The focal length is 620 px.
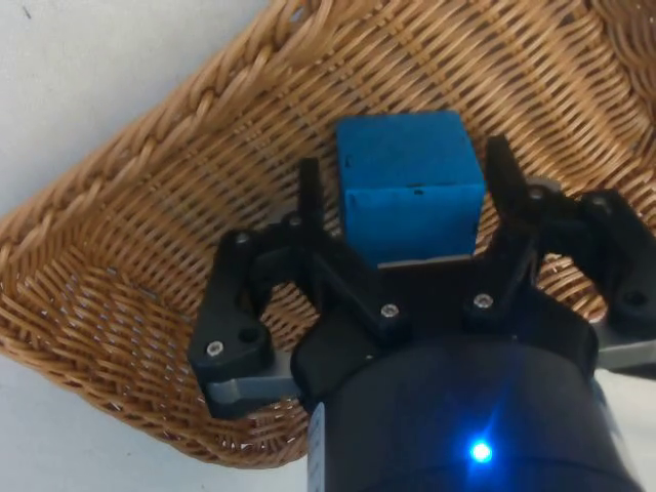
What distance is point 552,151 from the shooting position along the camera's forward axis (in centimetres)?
27.6

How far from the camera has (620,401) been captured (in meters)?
0.428

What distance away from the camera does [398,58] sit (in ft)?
0.795

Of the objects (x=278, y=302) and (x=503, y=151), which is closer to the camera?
(x=503, y=151)

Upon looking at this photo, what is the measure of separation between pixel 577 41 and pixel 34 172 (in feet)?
0.770

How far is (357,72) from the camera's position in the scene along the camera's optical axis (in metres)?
0.245

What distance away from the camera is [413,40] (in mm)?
238

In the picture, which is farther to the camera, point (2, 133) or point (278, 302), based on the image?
point (278, 302)

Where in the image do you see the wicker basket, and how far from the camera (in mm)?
(155, 154), 211 mm

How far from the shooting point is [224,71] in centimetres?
19.1

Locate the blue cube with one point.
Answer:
[410, 183]

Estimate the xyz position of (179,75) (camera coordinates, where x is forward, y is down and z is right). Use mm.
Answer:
(251, -73, -60)

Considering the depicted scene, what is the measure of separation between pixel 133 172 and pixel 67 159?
8.0 cm

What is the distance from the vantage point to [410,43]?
0.238 m

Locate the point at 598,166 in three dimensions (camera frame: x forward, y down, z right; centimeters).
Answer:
(28.2, -4.1, 12.0)

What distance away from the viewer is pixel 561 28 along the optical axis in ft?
0.788

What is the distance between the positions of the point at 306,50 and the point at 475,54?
0.261 feet

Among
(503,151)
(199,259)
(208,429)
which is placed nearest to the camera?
(503,151)

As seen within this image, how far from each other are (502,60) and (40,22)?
0.176 m
